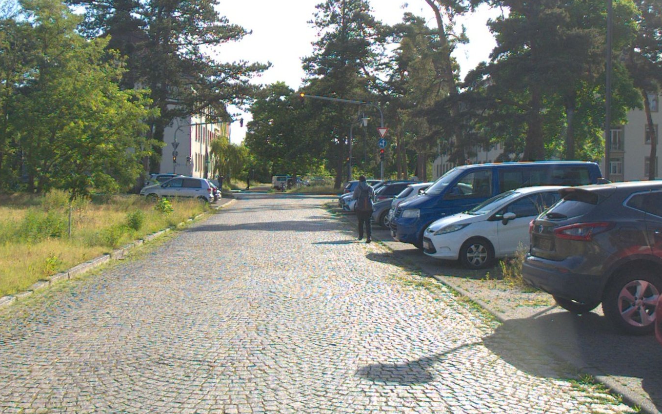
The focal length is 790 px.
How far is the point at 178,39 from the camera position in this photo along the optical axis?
54.8 m

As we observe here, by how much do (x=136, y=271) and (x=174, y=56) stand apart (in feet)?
155

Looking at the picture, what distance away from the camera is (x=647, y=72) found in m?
73.4

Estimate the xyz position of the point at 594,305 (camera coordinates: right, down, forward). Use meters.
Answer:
(3.29, 1.17, 9.97)

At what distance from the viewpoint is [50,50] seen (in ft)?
129

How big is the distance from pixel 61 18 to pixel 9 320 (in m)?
31.5

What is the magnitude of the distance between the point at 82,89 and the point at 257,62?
27.1 metres

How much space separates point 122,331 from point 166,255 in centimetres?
849

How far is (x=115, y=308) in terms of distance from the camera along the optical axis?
942 centimetres

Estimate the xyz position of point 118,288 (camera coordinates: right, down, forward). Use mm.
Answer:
(-3008, 1096, 11085)

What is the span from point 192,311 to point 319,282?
3241 mm

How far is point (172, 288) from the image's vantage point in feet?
35.9

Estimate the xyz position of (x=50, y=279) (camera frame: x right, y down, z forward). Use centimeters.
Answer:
(-416, 102, 1162)

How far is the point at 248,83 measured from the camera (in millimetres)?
62661

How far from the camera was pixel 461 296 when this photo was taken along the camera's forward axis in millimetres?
11507

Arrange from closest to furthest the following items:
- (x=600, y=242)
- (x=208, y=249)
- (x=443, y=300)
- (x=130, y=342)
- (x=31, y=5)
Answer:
(x=130, y=342) → (x=600, y=242) → (x=443, y=300) → (x=208, y=249) → (x=31, y=5)

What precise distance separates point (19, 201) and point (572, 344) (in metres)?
31.4

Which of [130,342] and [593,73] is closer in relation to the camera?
[130,342]

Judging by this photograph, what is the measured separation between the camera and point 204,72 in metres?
58.0

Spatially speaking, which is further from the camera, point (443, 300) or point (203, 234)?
point (203, 234)

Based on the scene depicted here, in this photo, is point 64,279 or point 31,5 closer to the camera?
point 64,279

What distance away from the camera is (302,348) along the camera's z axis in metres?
7.18

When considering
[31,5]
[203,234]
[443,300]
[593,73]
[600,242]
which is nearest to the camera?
[600,242]
